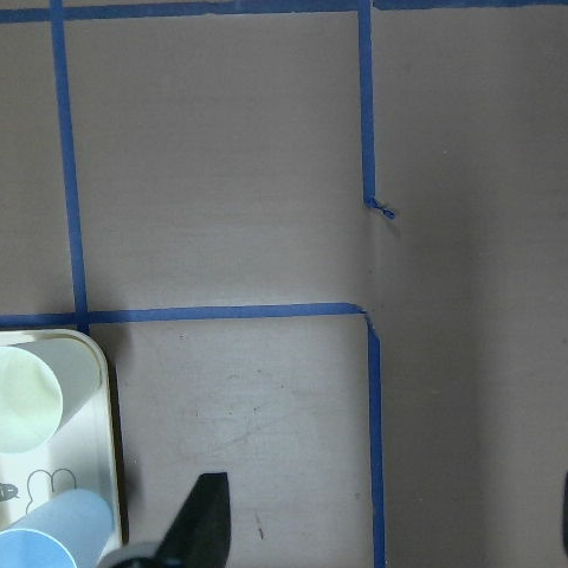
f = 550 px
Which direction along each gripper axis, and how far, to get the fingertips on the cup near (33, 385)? 28.3 cm left, then 5.5 cm down, then 28.9 cm forward
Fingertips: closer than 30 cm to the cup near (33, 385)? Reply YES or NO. NO
